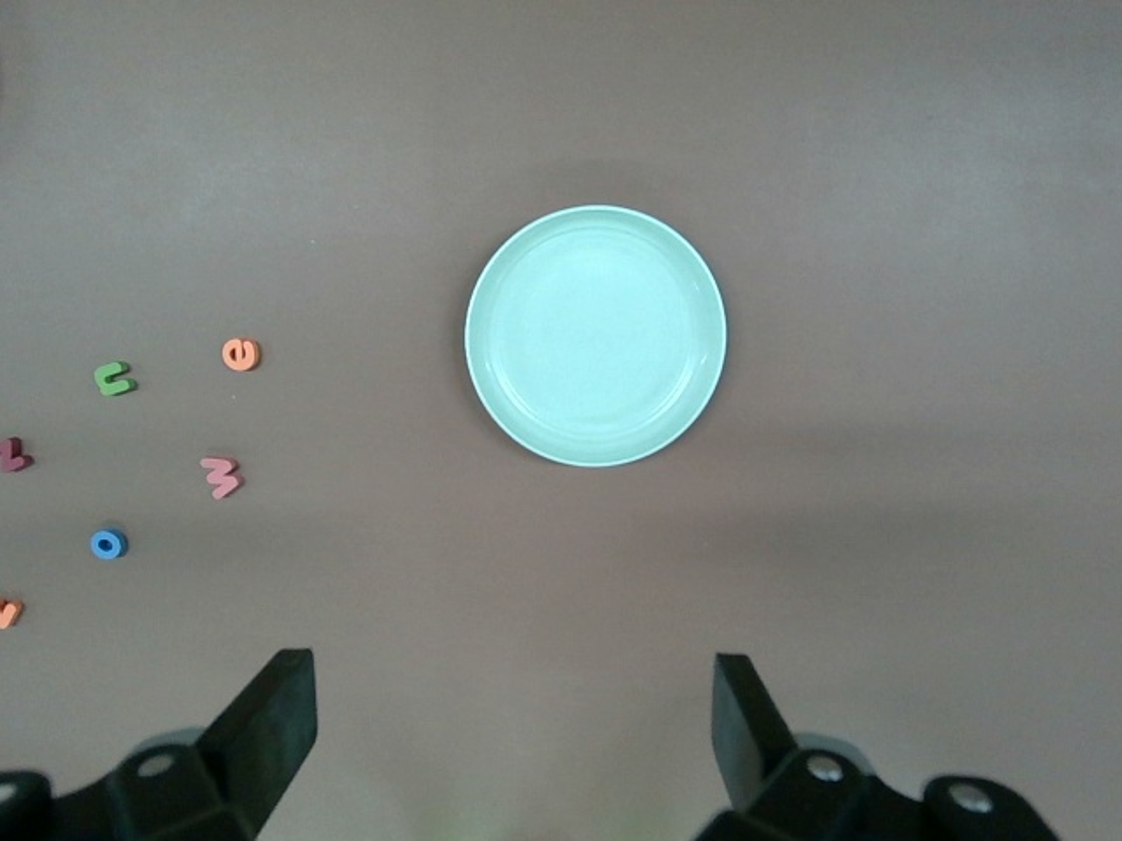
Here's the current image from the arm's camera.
What is the depth value of the mint-green plate at (593, 333)? Answer in a sentence.
Answer:
The mint-green plate at (593, 333) appears at a camera distance of 53.4 centimeters.
Quick check: width of the mint-green plate at (593, 333)? Answer in a sentence.
Answer:
The width of the mint-green plate at (593, 333) is 19.7 centimeters.
